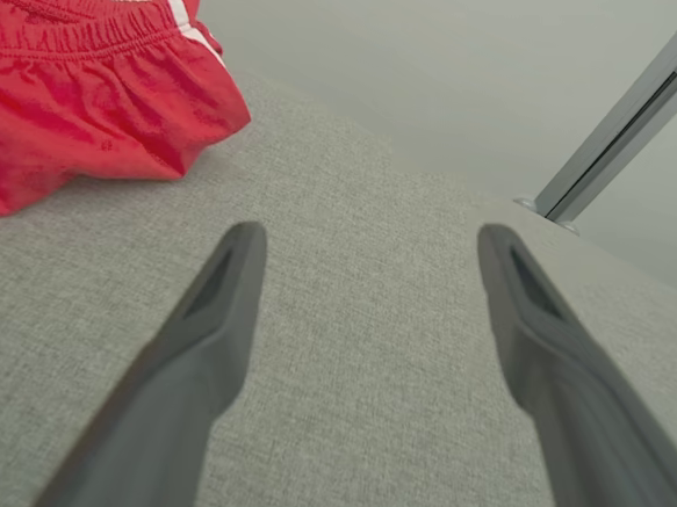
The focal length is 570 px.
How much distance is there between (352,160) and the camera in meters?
0.360

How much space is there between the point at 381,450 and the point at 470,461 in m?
0.040

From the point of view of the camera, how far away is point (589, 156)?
688 millimetres

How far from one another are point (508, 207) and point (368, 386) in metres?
0.231

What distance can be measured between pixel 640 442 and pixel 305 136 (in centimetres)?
31.4

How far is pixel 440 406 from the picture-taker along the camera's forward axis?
0.241 metres

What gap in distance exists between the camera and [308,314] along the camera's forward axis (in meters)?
0.245

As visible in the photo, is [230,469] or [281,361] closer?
[230,469]

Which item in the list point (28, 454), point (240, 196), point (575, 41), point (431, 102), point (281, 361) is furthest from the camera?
point (431, 102)

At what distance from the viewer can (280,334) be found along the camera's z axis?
23.2 centimetres

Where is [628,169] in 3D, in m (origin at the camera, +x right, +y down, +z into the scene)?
(0.369, -0.105, 0.688)

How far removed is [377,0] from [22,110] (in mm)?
488

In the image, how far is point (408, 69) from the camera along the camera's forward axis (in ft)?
2.171

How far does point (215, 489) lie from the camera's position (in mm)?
185

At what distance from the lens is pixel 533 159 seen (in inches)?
27.59

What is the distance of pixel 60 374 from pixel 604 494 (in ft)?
0.565

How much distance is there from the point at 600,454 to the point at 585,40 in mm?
651

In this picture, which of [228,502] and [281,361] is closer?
[228,502]

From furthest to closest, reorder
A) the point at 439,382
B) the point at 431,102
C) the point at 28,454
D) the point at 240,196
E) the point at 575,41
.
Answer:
1. the point at 431,102
2. the point at 575,41
3. the point at 240,196
4. the point at 439,382
5. the point at 28,454

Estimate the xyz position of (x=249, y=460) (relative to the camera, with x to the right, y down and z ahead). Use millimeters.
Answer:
(-28, 66, 194)

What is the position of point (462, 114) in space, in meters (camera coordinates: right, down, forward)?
(0.154, -0.172, 0.683)

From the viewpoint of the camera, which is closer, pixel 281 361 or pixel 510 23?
pixel 281 361

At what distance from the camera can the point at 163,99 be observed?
9.75 inches
